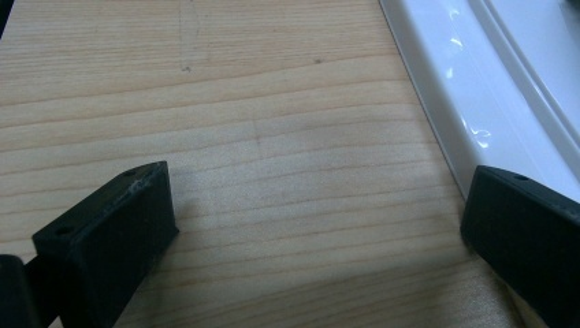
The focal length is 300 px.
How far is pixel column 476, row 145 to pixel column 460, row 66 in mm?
36

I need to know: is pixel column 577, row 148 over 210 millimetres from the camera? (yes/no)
No.

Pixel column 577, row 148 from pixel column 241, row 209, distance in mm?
117

